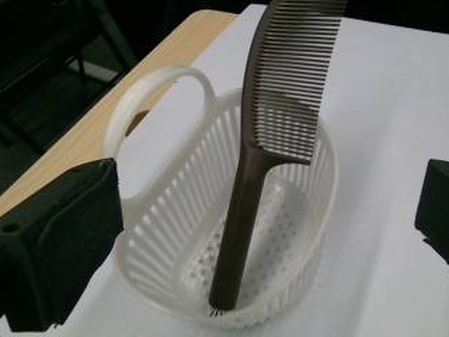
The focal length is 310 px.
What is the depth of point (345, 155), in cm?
28.1
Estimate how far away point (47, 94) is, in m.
1.37
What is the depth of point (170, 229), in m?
0.20
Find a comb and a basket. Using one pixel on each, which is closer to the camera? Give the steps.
Comb: pixel (291, 51), depth ~ 17.5 cm
Basket: pixel (167, 245), depth ~ 20.5 cm
Comparison: 17.5 < 20.5
Closer to the camera: comb
